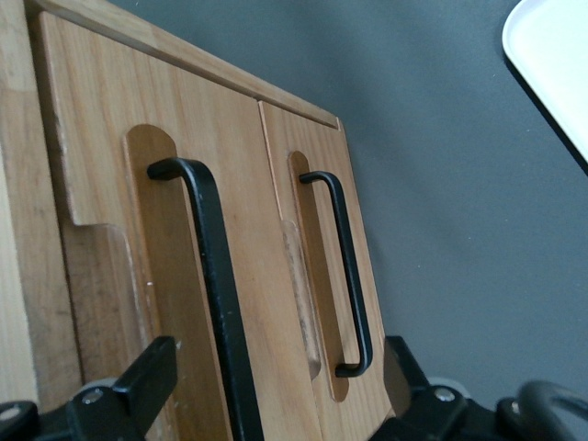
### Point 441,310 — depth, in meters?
The range from the camera to point 441,310 is 0.367 meters.

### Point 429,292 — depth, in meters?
The range from the camera to point 429,292 is 0.372 meters.

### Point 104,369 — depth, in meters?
The range from the camera to point 104,369 is 0.137 meters.

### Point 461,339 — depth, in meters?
The range from the camera to point 461,339 is 0.359 meters.

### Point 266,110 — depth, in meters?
The range from the camera to point 266,110 is 0.272 meters.

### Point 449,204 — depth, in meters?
The range from the camera to point 449,204 is 0.356 meters.

